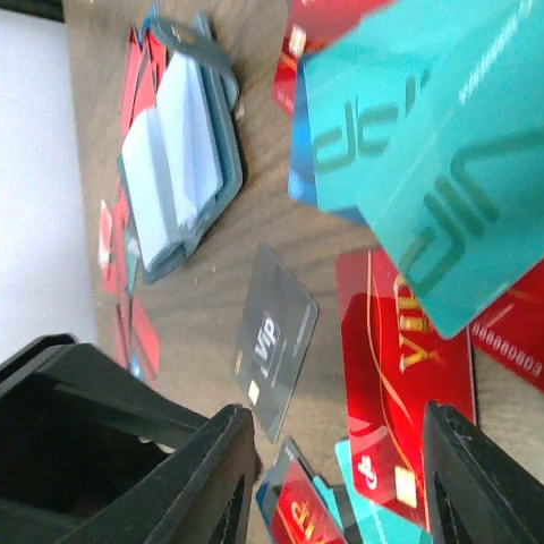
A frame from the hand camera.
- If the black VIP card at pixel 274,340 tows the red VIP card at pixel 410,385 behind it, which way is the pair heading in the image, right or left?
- Left
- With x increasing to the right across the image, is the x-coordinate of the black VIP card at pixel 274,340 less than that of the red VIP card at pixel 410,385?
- Yes
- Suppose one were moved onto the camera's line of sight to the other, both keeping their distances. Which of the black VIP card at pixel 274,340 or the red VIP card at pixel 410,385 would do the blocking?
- The red VIP card
